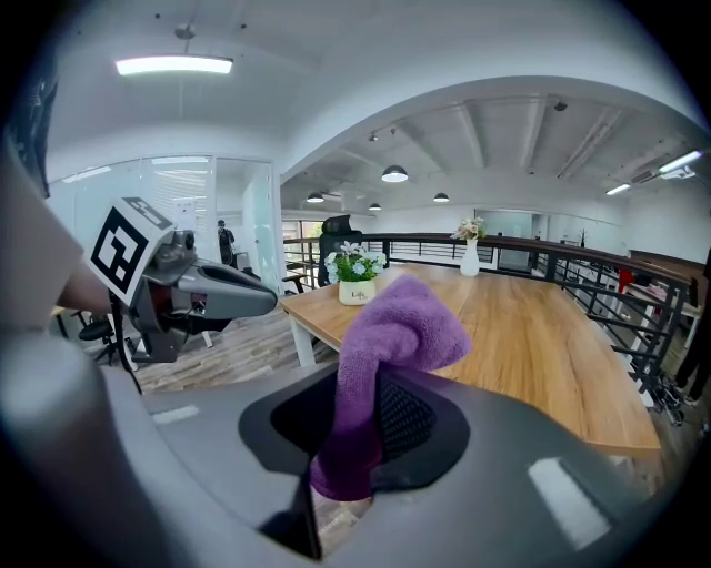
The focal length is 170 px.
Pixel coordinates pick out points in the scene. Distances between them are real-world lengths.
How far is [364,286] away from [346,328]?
17.0cm

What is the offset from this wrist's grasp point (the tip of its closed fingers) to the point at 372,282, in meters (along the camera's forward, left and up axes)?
(0.439, -0.055, 0.049)

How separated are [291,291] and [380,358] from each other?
3.221 meters

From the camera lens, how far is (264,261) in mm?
3166

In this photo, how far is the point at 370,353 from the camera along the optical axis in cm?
9.1

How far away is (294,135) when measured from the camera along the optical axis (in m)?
2.164

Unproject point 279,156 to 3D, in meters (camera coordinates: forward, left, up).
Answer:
(2.422, 1.399, 2.215)

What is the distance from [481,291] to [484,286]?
0.077 meters

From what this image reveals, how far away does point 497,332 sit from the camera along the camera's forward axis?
0.331 m

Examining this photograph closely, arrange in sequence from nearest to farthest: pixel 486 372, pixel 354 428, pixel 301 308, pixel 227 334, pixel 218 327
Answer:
pixel 354 428 → pixel 218 327 → pixel 486 372 → pixel 301 308 → pixel 227 334

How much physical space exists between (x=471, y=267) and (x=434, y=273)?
203mm

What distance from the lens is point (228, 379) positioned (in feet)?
3.291

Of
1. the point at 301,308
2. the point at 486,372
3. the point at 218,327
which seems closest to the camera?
the point at 218,327

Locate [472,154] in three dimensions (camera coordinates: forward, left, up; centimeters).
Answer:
(370.9, -343.2, 378.6)

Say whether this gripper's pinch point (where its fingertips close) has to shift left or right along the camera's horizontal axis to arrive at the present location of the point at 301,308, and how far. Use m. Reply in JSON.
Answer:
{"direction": "left", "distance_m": 0.173}

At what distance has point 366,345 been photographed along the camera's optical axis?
0.093 m

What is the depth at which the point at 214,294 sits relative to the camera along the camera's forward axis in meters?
0.110

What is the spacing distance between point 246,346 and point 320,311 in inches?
58.97

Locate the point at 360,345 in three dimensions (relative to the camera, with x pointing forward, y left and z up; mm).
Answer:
(94, -1, -38)

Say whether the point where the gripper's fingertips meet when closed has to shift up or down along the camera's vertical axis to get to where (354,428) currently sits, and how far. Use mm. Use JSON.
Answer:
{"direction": "down", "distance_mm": 38}

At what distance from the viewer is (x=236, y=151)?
1936 millimetres

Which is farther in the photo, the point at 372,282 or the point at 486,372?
the point at 372,282

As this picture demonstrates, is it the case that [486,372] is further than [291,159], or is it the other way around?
[291,159]

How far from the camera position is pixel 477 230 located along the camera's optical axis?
70.1cm

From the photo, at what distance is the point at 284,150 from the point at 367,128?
1.902 meters

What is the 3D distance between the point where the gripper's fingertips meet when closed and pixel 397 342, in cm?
3.6

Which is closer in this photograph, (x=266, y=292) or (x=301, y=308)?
(x=266, y=292)
